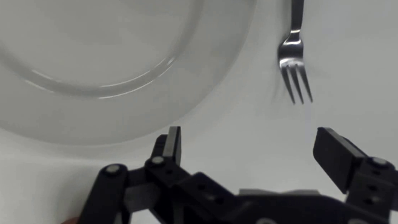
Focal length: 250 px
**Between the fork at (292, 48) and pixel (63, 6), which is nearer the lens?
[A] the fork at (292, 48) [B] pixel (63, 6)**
B

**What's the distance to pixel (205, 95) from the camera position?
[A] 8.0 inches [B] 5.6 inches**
A

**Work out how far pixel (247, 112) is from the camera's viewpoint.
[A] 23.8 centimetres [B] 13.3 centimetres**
A

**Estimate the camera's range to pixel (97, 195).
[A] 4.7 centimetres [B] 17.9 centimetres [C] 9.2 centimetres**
C

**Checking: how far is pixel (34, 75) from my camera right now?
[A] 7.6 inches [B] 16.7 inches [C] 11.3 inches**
A

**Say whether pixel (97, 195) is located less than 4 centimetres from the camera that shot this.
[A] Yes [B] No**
B

